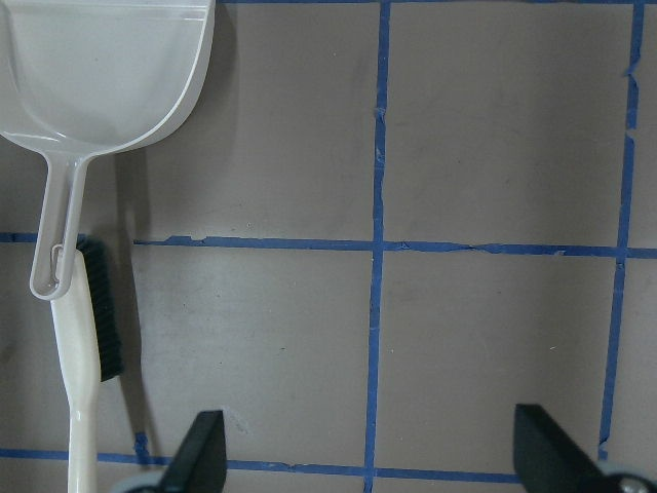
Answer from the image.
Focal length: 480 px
Sideways, where's the handle @ (67,172) compared to the fingertips, in mm? Reply in plain English.
Answer:
About 245 mm left, I think.
Question for the scene: gripper goes 490 mm ahead in its facing direction — is the handle @ (67,172) still beyond it? Write 1 for yes and 0 for no.
Answer:
0
How big a vertical shift, in the gripper frame, aims the gripper at the handle @ (67,172), in mm? Reply in plain English.
Answer:
Approximately 94 mm up.
